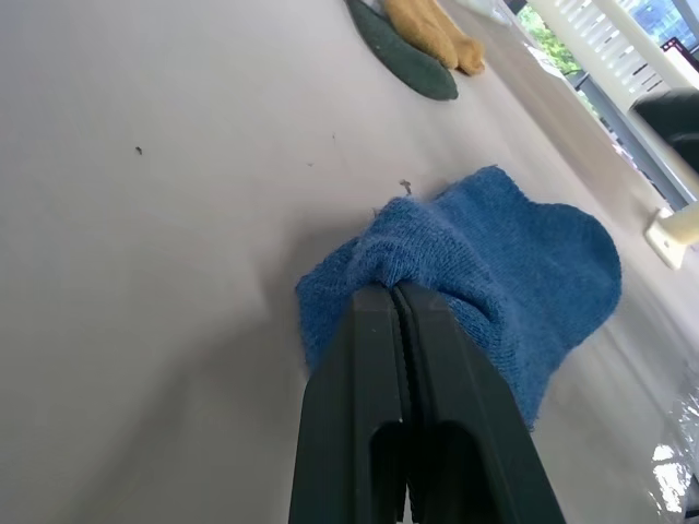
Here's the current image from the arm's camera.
Pick the farther one: point (670, 221) or point (375, 183).
A: point (670, 221)
B: point (375, 183)
A

how far away is the blue sock located at (514, 283) from the camera in this shot
A: 10.7cm
B: 18.7cm
B

From the camera, how far is point (221, 295)?
A: 19.9cm
B: 5.5cm
C: 2.9cm
D: 10.5cm
D

Please report the distance between the lens and point (629, 420).
A: 3.8cm
B: 19.5cm
C: 11.3cm
D: 6.5cm
B

I wonder if point (652, 114) is further away from the camera than point (4, 346).
A: Yes
B: No
A

Please report the distance between the lens and point (192, 373).
A: 13.7cm
B: 20.8cm
C: 9.1cm
C

